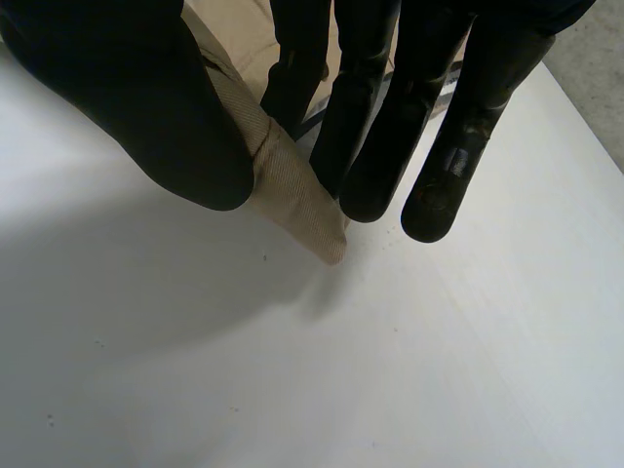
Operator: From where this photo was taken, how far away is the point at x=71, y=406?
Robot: 10.8cm
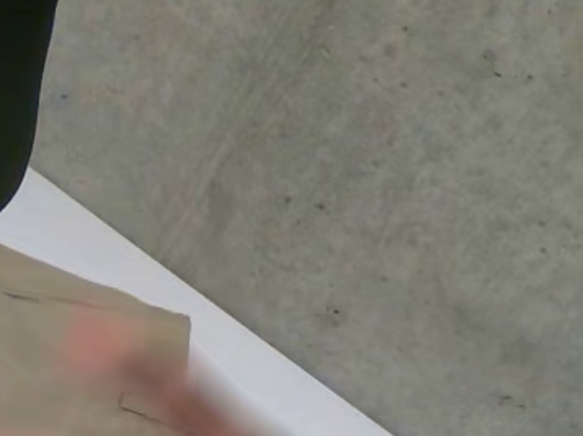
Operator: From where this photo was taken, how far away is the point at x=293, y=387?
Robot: 70.8cm
